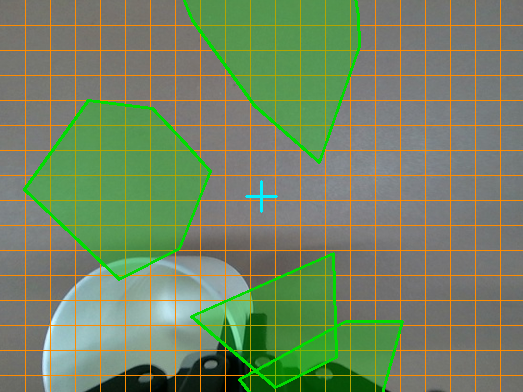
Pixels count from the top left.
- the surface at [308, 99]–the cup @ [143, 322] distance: 17.6 cm
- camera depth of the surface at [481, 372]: 24.1 cm
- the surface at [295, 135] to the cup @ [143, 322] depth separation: 6.8 cm
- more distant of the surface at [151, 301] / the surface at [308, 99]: the surface at [308, 99]
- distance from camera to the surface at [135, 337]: 18.3 cm
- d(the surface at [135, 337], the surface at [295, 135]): 16.0 cm
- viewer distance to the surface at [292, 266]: 25.5 cm
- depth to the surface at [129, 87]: 27.0 cm
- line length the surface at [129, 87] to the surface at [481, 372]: 31.4 cm
